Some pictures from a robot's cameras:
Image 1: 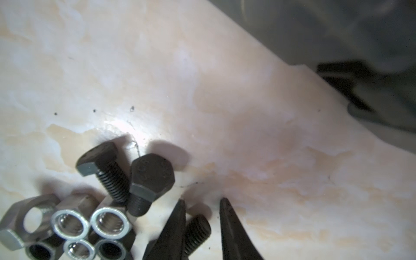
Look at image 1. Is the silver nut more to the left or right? Left
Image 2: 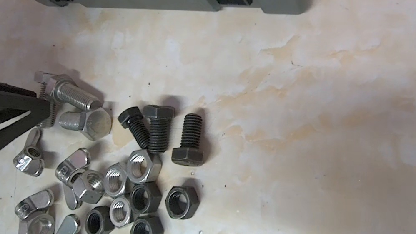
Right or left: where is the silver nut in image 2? Left
